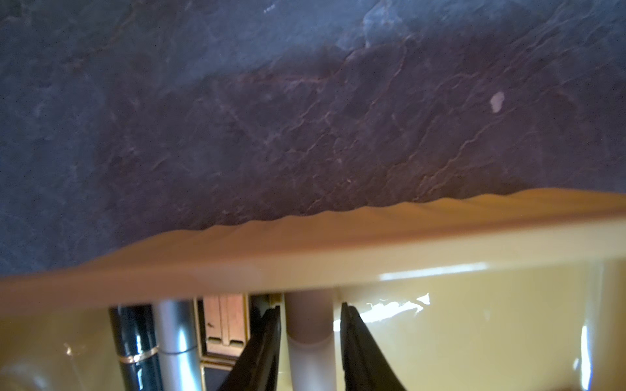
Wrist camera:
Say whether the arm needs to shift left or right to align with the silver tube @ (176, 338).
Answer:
left
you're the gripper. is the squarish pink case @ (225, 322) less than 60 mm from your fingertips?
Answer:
yes
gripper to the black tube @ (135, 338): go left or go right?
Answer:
left
